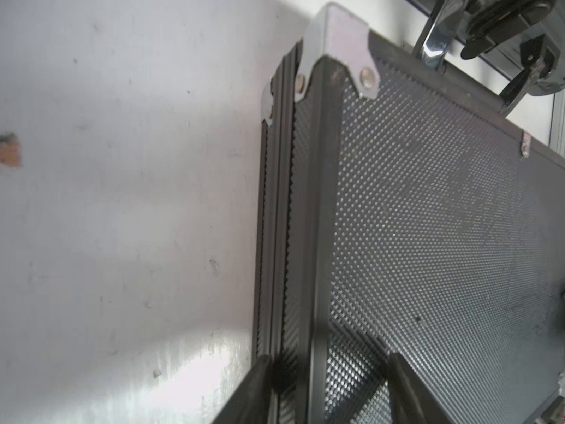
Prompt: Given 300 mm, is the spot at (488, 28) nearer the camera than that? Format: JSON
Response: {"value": true}

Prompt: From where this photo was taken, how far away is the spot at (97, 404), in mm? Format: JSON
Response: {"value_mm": 104}

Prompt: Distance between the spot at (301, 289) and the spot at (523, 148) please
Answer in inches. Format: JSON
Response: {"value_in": 6.8}

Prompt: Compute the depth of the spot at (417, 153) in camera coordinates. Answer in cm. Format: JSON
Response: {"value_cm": 9.3}

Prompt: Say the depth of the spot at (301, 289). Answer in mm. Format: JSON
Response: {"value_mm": 77}

